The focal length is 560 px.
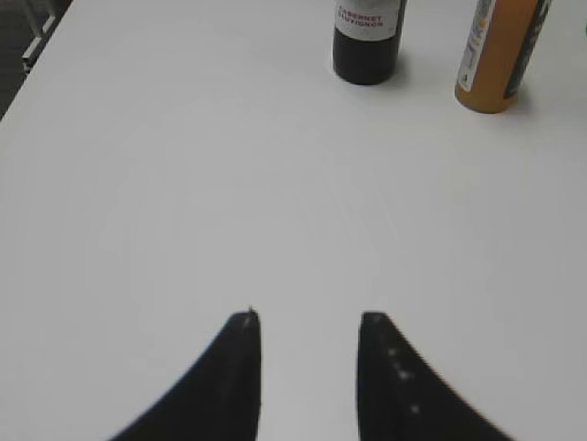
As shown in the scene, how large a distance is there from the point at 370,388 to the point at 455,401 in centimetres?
2.1

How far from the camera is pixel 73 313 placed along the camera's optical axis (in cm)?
36.5

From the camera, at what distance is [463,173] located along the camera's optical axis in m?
0.426

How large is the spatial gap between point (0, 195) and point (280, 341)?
0.813 feet

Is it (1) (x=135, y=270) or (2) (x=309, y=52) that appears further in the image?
(2) (x=309, y=52)

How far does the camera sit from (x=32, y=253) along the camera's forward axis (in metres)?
0.396

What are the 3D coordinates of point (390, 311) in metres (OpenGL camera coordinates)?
(0.061, -0.057, -0.356)

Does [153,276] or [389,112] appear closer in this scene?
[153,276]

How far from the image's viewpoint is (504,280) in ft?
1.201

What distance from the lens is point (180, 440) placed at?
0.073m

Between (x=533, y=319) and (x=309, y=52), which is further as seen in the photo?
(x=309, y=52)

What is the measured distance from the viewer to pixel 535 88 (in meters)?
0.483

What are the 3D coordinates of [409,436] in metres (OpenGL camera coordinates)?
(0.015, -0.028, -0.075)

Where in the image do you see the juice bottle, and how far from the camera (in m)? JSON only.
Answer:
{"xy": [505, 25], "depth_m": 0.406}

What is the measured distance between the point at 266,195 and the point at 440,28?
0.866ft

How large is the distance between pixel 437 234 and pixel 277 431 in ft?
0.558

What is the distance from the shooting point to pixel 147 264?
0.386 m

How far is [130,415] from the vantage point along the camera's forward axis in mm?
324
